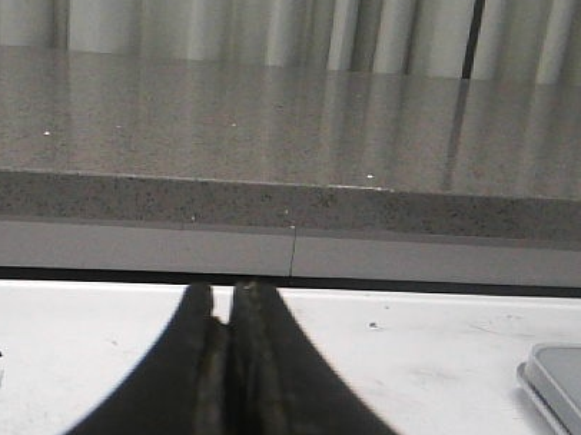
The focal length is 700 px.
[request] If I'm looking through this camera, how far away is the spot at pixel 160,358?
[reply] Around 9.4cm
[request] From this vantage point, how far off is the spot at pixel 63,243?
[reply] Around 57.2cm
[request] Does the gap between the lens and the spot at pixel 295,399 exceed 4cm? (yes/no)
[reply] Yes
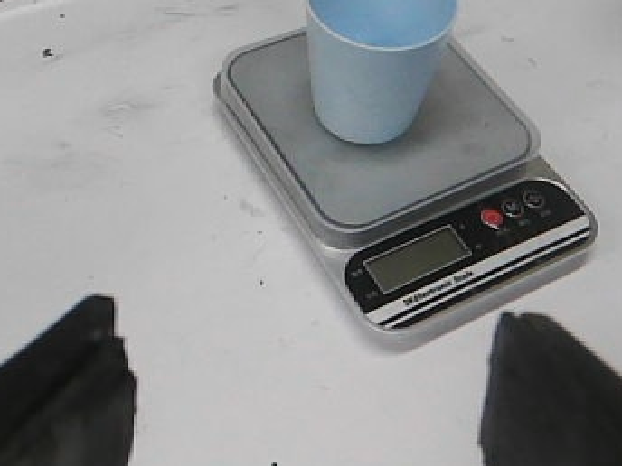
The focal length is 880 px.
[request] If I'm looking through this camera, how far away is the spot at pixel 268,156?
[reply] Around 47.4cm
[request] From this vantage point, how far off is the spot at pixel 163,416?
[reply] Around 41.8cm
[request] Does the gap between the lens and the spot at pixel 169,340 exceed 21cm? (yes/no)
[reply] Yes
